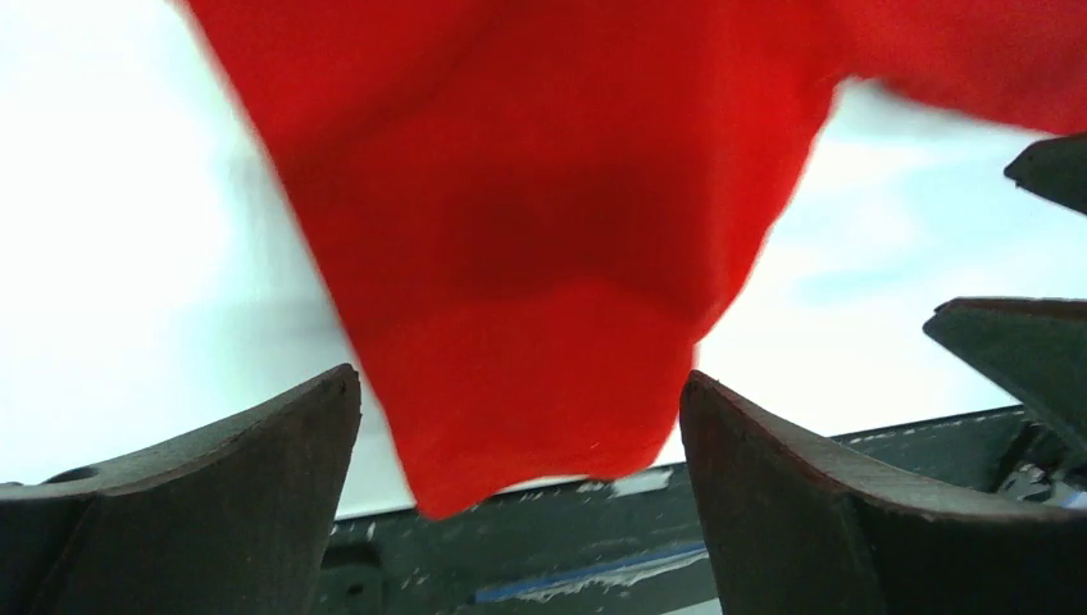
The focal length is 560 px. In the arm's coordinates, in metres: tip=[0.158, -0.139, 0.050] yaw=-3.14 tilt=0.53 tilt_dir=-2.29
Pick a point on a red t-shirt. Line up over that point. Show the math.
Red t-shirt: pixel (539, 192)
Where the gripper would land: (485, 318)
Gap right in the image ≈ 0.017 m
Gap up in the image ≈ 0.040 m
Image right, in the arm's axes = (cos(yaw), sin(yaw)) = (cos(-3.14), sin(-3.14)) = (-1.000, -0.002)
Image up, in the arm's axes = (-sin(yaw), cos(yaw)) = (0.002, -1.000)
Move = gap right · image right + gap up · image up = 0.017 · (-1.000, -0.002) + 0.040 · (0.002, -1.000) = (-0.017, -0.040) m
New position = tip + move = (0.158, -0.139) + (-0.017, -0.040) = (0.141, -0.179) m
Length of the move = √((-0.017)² + (-0.040)²) = 0.043 m
Already lined up (within 0.02 m)? 0.043 ≥ 0.02, so no
